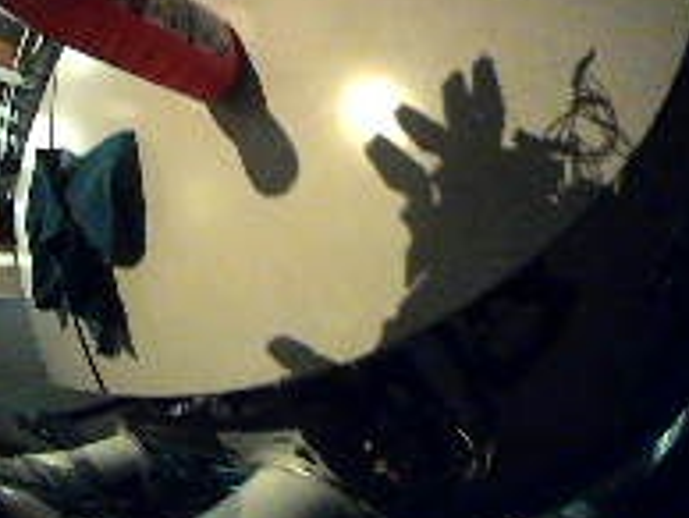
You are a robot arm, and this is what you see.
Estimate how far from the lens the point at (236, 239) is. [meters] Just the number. 0.181
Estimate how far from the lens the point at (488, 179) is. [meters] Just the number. 0.123
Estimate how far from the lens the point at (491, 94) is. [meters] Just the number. 0.110
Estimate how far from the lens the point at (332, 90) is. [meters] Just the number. 0.135
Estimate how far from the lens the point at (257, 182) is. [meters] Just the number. 0.166
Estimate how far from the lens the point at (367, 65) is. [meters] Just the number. 0.125
